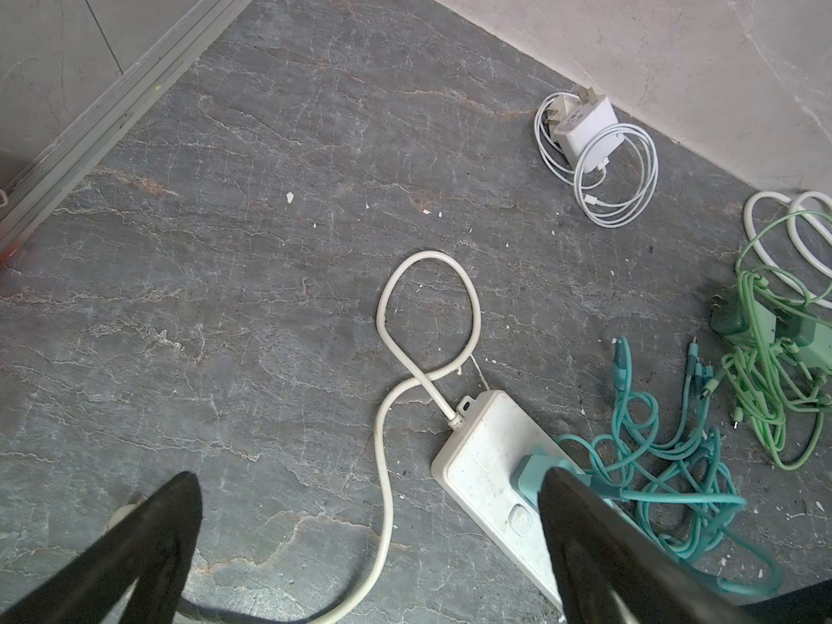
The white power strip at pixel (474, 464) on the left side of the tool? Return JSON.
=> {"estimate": false}
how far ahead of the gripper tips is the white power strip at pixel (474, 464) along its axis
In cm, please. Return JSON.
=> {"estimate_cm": 10.9}
